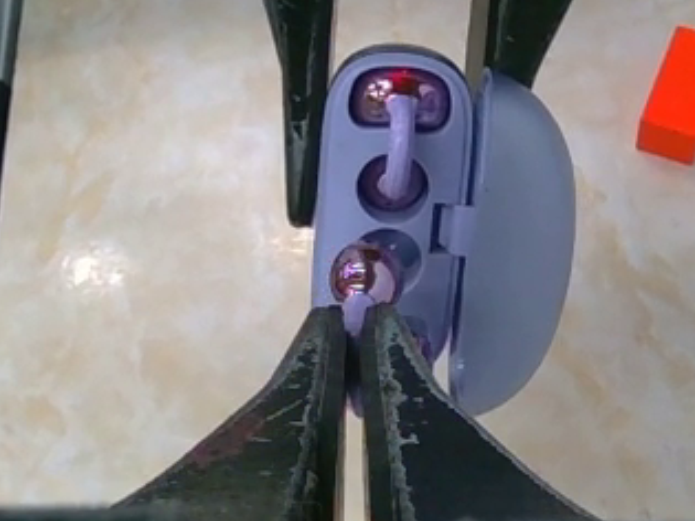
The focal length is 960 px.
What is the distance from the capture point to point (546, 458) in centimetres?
36.1

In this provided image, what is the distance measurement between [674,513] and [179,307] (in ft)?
0.70

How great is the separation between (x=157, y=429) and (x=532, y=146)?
0.900ft

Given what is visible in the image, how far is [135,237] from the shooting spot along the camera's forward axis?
1.402 ft

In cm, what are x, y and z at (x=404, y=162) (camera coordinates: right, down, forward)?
(1.0, -1.7, 16.5)

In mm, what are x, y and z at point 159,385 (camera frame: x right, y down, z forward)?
(-76, 51, 399)

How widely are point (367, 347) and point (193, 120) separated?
0.34 meters

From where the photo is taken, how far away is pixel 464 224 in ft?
0.55

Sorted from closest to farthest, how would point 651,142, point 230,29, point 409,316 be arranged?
point 409,316
point 651,142
point 230,29

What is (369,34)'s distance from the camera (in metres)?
0.45

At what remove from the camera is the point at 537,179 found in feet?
0.51

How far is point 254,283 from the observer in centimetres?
40.9

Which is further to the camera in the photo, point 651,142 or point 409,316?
point 651,142

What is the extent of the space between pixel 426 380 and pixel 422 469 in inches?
0.99

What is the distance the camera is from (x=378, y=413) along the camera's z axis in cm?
10.0

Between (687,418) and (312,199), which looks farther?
(687,418)

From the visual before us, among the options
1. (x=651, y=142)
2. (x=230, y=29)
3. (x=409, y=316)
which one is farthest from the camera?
(x=230, y=29)

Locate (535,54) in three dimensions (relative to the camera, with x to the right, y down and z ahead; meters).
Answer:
(0.033, -0.037, 0.167)

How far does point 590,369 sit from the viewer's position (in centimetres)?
37.0

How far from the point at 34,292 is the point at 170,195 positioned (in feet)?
0.24

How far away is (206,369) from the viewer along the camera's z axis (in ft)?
1.31

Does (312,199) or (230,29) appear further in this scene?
(230,29)

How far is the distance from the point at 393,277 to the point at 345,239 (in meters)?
0.01
